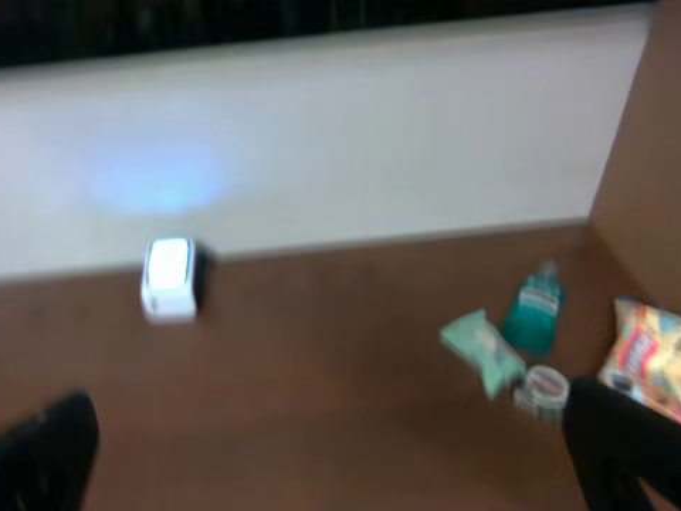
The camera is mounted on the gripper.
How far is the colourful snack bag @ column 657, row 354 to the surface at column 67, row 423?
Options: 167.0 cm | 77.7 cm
77.7 cm
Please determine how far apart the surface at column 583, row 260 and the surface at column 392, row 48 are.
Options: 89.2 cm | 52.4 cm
52.4 cm
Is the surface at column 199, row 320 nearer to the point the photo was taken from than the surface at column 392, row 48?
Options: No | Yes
No
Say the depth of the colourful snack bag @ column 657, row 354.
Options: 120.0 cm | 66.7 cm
66.7 cm
